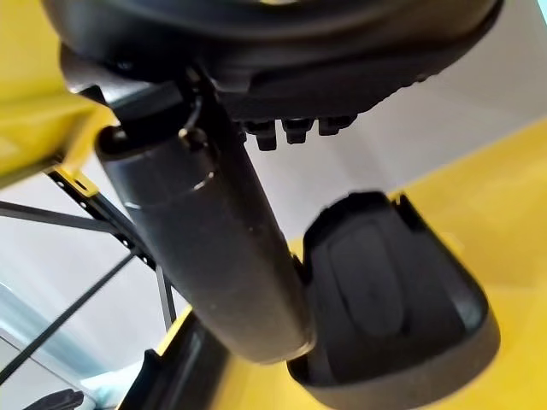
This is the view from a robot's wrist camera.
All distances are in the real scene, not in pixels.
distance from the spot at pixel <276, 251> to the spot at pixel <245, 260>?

1.0 cm

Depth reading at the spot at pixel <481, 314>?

15.5 cm

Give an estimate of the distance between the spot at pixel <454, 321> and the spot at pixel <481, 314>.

1.6 cm

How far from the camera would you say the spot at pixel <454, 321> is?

15.8 cm

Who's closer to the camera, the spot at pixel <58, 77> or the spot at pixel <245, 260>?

the spot at pixel <245, 260>

